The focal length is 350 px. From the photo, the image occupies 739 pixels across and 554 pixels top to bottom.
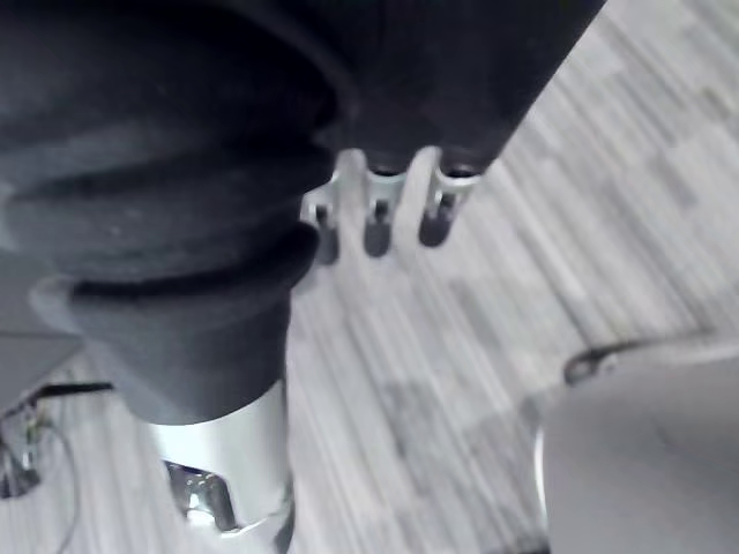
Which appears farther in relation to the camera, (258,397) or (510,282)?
(510,282)

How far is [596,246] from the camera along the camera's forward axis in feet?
1.87

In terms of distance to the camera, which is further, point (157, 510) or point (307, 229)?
point (157, 510)

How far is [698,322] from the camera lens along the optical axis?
498 mm

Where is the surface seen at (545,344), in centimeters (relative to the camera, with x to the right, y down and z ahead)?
(30.2, 8.8, 57.5)

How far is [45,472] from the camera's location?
1.06 meters

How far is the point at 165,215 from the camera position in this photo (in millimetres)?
46

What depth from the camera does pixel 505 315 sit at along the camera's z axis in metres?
0.61

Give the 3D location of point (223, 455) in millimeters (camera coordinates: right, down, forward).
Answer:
(-27, 33, 70)

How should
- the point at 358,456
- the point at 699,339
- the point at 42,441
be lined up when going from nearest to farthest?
the point at 699,339 < the point at 358,456 < the point at 42,441

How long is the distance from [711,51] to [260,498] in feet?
2.83

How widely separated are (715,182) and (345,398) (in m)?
0.70

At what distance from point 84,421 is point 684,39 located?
1.61 metres

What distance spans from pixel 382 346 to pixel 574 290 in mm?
342

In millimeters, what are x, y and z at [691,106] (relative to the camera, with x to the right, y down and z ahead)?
(522, -292, 547)

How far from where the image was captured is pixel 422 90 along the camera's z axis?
72 mm

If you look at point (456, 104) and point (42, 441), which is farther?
point (42, 441)

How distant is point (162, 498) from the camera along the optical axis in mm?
853

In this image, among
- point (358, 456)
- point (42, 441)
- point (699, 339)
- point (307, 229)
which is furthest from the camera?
point (42, 441)

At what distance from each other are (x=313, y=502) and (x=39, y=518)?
99.1 centimetres

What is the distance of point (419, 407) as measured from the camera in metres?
0.64

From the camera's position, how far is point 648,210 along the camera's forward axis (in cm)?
54.9

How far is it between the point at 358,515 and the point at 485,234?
1.868 ft
